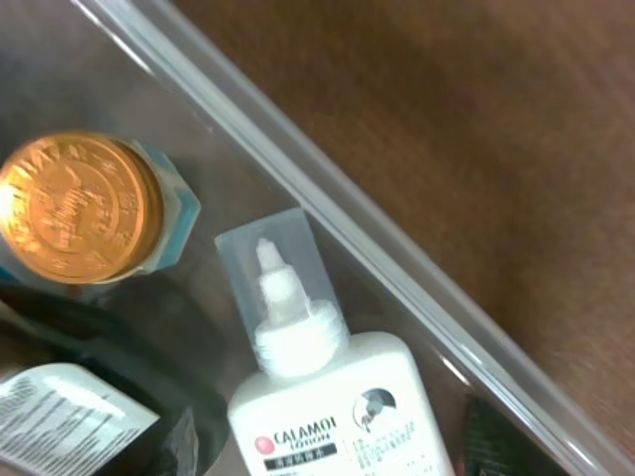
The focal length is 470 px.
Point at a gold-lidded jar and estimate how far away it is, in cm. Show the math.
Location: (77, 207)
Edge pixels: (96, 133), (96, 285)
Apparent size = 285 - 133 = 152 px
True size ≈ 3.8 cm
Distance = focal length * true size / apparent size = 470 * 3.8 / 152 = 11.8 cm
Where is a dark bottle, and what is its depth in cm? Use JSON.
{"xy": [61, 420], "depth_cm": 12.5}
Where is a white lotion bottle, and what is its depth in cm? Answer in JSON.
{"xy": [336, 413], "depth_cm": 13.8}
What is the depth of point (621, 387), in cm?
17.5
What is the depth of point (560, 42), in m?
0.166
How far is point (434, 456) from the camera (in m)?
0.145
